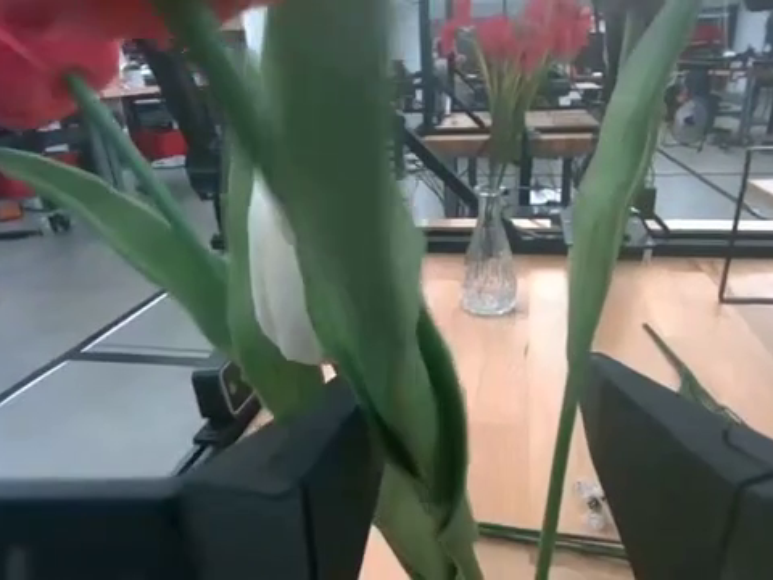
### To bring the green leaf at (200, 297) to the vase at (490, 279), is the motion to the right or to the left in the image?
Right.

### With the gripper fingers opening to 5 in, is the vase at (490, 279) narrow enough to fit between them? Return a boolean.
True

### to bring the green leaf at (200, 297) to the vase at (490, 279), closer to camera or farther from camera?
Farther.

